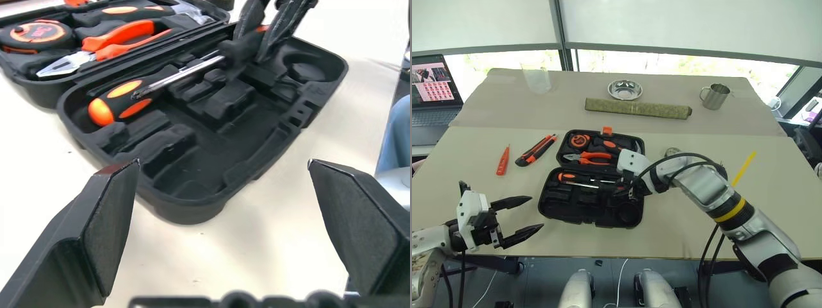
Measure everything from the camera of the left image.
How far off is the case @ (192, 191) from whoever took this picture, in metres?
About 0.155 m from the camera.
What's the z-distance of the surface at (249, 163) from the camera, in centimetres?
Around 15.2 cm.
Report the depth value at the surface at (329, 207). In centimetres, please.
Somewhere near 8.7 cm.
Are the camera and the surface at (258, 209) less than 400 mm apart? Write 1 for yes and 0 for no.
1
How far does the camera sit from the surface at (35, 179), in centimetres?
Around 16.0 cm.
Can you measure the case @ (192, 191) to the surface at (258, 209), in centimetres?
I'd say 4.4 cm.
